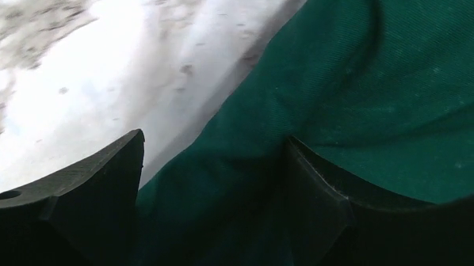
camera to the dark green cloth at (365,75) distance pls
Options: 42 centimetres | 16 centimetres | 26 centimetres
16 centimetres

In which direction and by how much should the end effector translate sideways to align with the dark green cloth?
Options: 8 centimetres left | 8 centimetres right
8 centimetres right

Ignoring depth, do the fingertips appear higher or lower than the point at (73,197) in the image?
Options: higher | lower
higher

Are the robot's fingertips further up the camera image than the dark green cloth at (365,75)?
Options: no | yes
no

